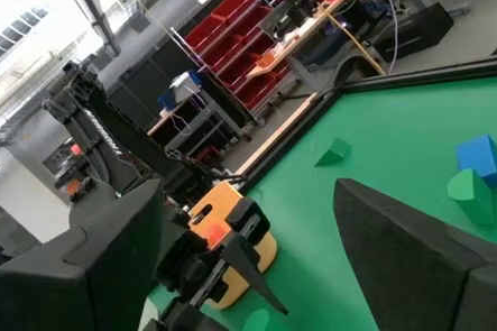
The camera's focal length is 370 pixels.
Question: If the green block at (469, 191) is the target, is a rightward correction in the camera view the wrong move?
Answer: No

Question: To reach the green block at (469, 191) from the image centre, should the gripper move away from or towards the image's left edge?
Answer: Away from

